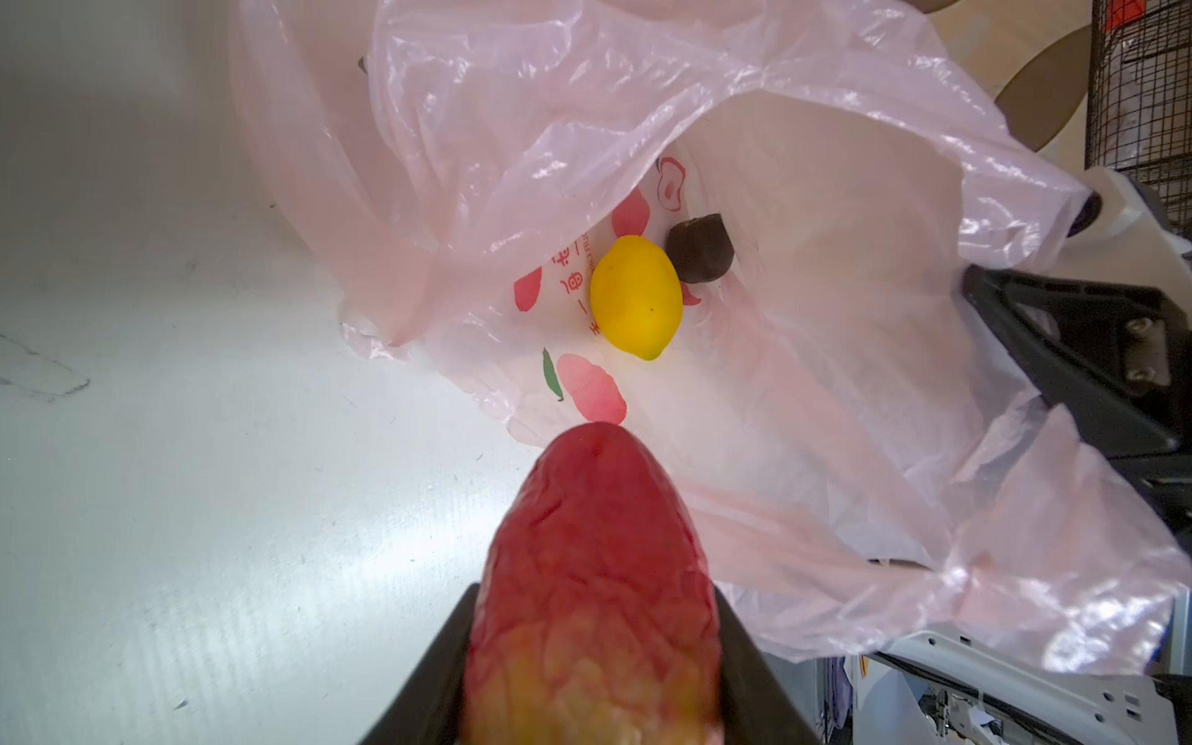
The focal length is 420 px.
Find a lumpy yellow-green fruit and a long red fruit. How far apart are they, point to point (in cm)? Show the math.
Lumpy yellow-green fruit: at (635, 280), depth ≈ 30.1 cm
Long red fruit: at (593, 655), depth ≈ 6.6 cm
Gap across the image ≈ 10.8 cm
Depth gap = 30.1 - 6.6 = 23.5 cm
Straight-line distance = √(gap across the image² + depth gap²) = √(10.8² + 23.5²) = 25.9 cm
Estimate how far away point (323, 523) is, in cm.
19.9
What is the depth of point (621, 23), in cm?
11.0
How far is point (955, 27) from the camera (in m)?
0.56
